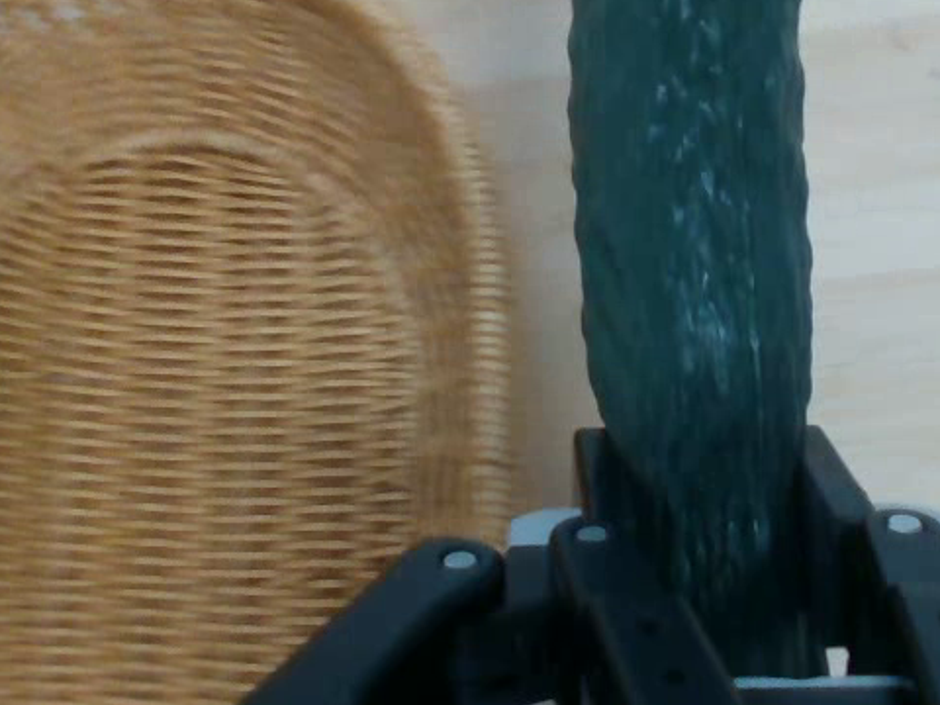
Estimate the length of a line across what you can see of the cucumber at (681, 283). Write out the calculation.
True span ≈ 3.4 cm
Endpoints: (582, 287), (809, 279)
Span in the image = √((809 - 582)² + (287 - 279)²) = 227 px
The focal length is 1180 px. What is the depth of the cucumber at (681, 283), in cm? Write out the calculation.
Distance = focal length · true span / span in the image = 1180 · 3.4 / 227 = 17.7 cm
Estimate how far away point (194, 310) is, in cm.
35.2
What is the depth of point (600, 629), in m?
0.120
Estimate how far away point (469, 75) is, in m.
0.355
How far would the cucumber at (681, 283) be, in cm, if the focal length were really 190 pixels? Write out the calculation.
Distance = focal length · true span / span in the image = 190 · 3.4 / 227 = 2.8 cm
